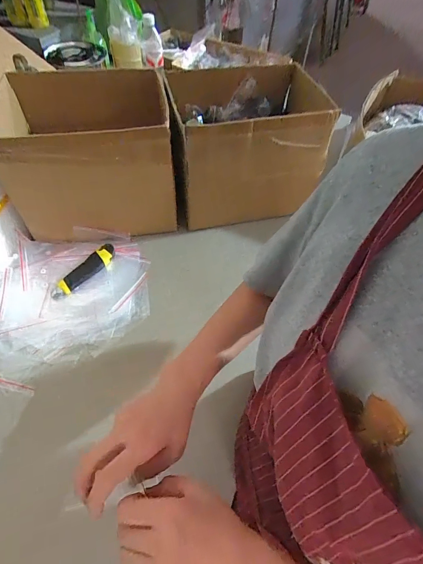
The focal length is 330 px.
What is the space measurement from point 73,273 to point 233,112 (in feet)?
1.718

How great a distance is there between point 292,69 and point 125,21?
64.3cm

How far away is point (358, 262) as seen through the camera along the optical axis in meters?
0.235

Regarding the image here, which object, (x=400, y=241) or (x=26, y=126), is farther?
(x=26, y=126)

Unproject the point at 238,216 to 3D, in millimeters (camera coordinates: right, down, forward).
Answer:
(64, -157, 786)

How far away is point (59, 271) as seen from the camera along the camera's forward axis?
0.677 m

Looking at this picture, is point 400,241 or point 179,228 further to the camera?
point 179,228

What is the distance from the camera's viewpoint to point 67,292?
2.089ft

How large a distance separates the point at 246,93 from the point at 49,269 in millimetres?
589

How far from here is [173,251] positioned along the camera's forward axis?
73.2 centimetres

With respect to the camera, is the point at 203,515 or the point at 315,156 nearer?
the point at 203,515

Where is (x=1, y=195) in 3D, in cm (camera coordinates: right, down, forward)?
(-39.3, -16.2, 62.2)

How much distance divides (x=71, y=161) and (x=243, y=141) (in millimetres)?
318

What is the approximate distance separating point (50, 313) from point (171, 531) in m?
0.462

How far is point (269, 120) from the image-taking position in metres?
0.610

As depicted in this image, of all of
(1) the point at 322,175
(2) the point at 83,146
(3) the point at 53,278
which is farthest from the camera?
(1) the point at 322,175

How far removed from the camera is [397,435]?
207mm

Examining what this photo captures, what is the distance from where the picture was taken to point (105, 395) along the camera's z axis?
1.817 ft

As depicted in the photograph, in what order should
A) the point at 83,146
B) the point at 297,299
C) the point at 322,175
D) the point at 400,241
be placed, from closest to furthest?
the point at 400,241 → the point at 297,299 → the point at 83,146 → the point at 322,175

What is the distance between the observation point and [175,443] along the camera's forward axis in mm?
354

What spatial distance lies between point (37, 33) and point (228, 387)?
1542 mm

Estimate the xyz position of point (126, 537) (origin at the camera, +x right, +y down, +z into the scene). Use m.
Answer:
(-0.078, 0.235, 0.293)

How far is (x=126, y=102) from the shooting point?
32.26 inches
